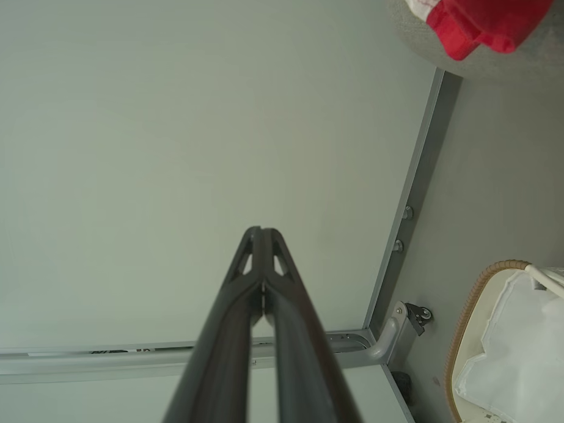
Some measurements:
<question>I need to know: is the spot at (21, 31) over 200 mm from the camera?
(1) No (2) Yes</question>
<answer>(2)</answer>
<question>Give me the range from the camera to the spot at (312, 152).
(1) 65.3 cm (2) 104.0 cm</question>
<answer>(1)</answer>
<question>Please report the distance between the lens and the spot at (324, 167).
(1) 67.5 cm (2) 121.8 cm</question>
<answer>(1)</answer>
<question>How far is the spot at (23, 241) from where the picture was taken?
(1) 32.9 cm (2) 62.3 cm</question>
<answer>(2)</answer>
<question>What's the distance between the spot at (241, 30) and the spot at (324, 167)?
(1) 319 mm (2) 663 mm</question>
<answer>(1)</answer>
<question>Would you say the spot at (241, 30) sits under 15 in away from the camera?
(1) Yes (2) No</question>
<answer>(2)</answer>
